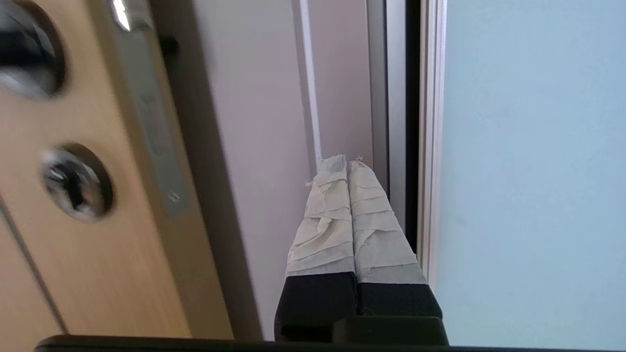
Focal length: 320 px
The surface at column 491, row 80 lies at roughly 213 mm from the camera.
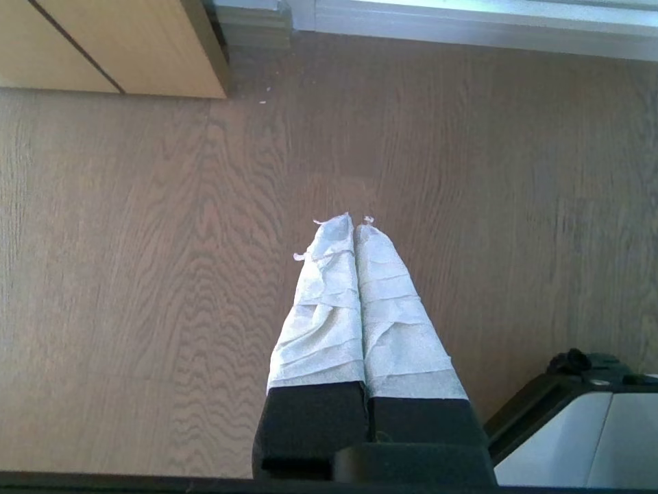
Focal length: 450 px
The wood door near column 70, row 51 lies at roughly 558 mm from the camera.
